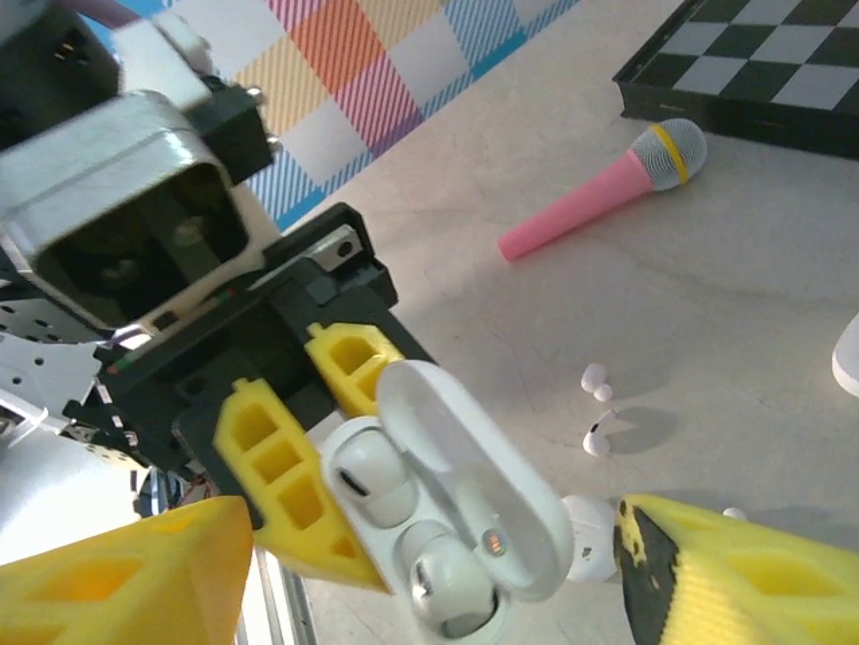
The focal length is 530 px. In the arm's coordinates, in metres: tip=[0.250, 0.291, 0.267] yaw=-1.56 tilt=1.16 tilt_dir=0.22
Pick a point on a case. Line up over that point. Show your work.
Case: pixel (463, 516)
Going straight down, the gripper lands at: (478, 553)
Gap right in the picture: about -0.003 m
Gap up in the picture: about 0.009 m
Picture right, in the arm's axes = (cos(yaw), sin(yaw)) = (cos(-1.56), sin(-1.56)) = (0.011, -1.000)
Picture up, in the arm's axes = (-sin(yaw), cos(yaw)) = (1.000, 0.011)
Move = gap right * picture right + gap up * picture up = -0.003 * (0.011, -1.000) + 0.009 * (1.000, 0.011) = (0.009, 0.003) m
Goal = tip + move = (0.250, 0.291) + (0.009, 0.003) = (0.259, 0.294) m
Length of the move = sqrt(0.009^2 + 0.003^2) = 0.009 m
Lined up already (within 0.02 m)? 0.009 < 0.02, so yes
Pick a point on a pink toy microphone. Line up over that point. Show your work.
Pink toy microphone: pixel (604, 188)
Going straight down, the gripper lands at: (478, 553)
Gap right in the picture: about 0.055 m
Gap up in the picture: about 0.316 m
Picture right, in the arm's axes = (cos(yaw), sin(yaw)) = (cos(-1.56), sin(-1.56)) = (0.011, -1.000)
Picture up, in the arm's axes = (-sin(yaw), cos(yaw)) = (1.000, 0.011)
Move = gap right * picture right + gap up * picture up = 0.055 * (0.011, -1.000) + 0.316 * (1.000, 0.011) = (0.317, -0.052) m
Goal = tip + move = (0.250, 0.291) + (0.317, -0.052) = (0.567, 0.239) m
Length of the move = sqrt(0.317^2 + (-0.052)^2) = 0.321 m
Lined up already (within 0.02 m)? 0.321 >= 0.02, so no
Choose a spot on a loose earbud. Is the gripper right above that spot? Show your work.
Loose earbud: pixel (597, 440)
Going straight down, the gripper lands at: (478, 553)
Gap right in the picture: about 0.005 m
Gap up in the picture: about 0.119 m
Picture right, in the arm's axes = (cos(yaw), sin(yaw)) = (cos(-1.56), sin(-1.56)) = (0.011, -1.000)
Picture up, in the arm's axes = (-sin(yaw), cos(yaw)) = (1.000, 0.011)
Move = gap right * picture right + gap up * picture up = 0.005 * (0.011, -1.000) + 0.119 * (1.000, 0.011) = (0.119, -0.004) m
Goal = tip + move = (0.250, 0.291) + (0.119, -0.004) = (0.369, 0.287) m
Length of the move = sqrt(0.119^2 + (-0.004)^2) = 0.119 m
Lined up (within 0.02 m)? 0.119 >= 0.02, so no
